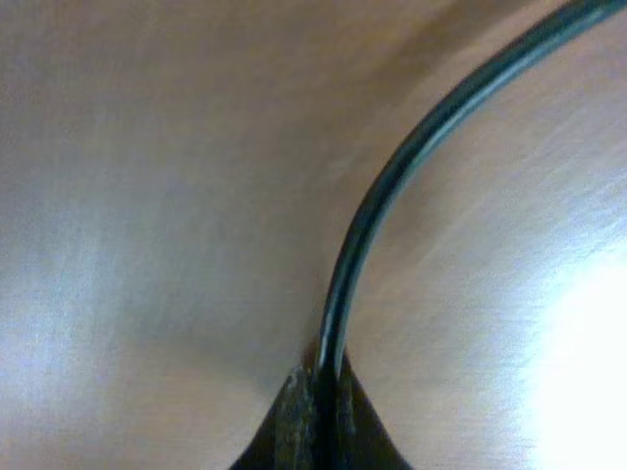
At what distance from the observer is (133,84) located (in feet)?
0.265

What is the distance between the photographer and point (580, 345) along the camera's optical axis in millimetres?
82

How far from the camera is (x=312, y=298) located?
90mm

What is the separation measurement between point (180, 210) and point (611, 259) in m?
0.083

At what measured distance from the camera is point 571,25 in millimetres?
63

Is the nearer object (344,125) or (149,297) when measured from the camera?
(344,125)

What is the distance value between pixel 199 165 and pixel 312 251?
28 mm

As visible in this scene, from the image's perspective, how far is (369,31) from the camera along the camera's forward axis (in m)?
0.069

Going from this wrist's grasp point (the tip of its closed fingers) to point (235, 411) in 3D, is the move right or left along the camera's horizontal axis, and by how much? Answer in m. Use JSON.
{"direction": "left", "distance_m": 0.023}

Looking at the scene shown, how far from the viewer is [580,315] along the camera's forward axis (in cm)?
8.0

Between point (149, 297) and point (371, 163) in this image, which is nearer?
point (371, 163)

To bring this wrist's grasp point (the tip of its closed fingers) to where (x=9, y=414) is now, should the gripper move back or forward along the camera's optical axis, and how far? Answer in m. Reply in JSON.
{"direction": "forward", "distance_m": 0.031}

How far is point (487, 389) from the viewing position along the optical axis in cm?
9.0

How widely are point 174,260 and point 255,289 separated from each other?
1.9cm

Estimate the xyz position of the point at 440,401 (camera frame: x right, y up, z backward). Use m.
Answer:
(0.029, -0.037, -0.094)

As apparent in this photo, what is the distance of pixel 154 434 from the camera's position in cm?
11.7

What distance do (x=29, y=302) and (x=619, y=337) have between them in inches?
5.24

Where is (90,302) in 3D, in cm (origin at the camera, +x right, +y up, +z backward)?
(-5.3, -1.6, -10.3)

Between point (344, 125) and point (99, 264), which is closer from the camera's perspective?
point (344, 125)

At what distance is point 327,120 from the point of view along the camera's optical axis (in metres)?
0.076

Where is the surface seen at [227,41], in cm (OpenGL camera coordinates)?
(-1.5, 3.4, -7.4)

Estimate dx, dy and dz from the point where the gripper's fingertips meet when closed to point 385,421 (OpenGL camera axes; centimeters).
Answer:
(1.4, -0.9, -0.4)

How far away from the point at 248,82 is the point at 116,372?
82 millimetres

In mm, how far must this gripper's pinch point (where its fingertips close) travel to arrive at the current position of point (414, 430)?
24
